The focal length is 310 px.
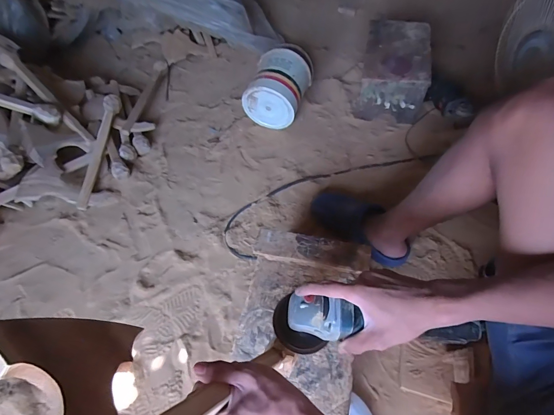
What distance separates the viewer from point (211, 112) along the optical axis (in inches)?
43.80

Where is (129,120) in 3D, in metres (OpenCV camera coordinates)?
(-0.484, -0.287, 1.033)

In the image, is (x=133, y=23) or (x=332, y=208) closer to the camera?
(x=332, y=208)

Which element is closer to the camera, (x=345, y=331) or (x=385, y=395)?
(x=345, y=331)

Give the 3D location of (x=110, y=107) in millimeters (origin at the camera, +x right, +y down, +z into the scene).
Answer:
(-517, -311, 976)

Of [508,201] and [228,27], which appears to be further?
[228,27]

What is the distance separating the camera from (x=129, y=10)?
1093 millimetres

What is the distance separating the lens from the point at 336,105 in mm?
1120

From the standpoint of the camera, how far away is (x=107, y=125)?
97.3 centimetres

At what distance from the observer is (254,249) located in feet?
2.15

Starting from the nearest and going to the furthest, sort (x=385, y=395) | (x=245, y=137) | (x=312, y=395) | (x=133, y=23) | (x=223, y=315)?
(x=312, y=395) < (x=385, y=395) < (x=223, y=315) < (x=245, y=137) < (x=133, y=23)

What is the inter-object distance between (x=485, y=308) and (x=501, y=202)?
16.1 cm

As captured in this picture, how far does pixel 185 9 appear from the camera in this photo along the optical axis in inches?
41.92

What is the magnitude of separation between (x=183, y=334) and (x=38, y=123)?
72.6 cm

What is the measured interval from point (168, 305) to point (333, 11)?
1.29 m

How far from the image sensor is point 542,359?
0.38 metres

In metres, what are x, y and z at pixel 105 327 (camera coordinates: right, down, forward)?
(-0.188, 0.132, 0.345)

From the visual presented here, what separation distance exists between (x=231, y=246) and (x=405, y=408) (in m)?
0.53

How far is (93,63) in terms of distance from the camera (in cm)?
123.3

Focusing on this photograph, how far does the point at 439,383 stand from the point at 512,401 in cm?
27.3

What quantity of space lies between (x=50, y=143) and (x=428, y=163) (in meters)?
1.08

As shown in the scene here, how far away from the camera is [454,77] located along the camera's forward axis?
3.857 feet

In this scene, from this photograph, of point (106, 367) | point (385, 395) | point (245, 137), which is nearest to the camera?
point (106, 367)
